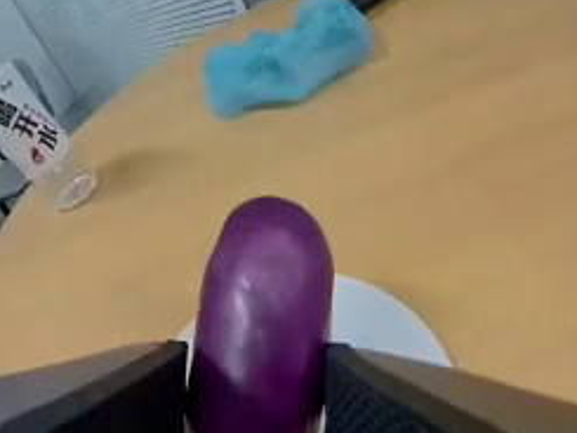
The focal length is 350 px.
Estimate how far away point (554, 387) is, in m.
0.12
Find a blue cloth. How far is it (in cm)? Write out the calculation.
Position in the image: (279, 67)
Edge pixels: (208, 101), (361, 17)
Size in pixels = sqrt((361 - 208)^2 + (101 - 17)^2) = 175 px
Real size ≈ 19.1 cm
Distance = focal length * real size / size in pixels = 350 * 19.1 / 175 = 38.2 cm
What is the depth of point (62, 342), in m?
0.24
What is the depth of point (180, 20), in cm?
102.5
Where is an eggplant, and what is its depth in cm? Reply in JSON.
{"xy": [269, 276], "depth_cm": 10.2}
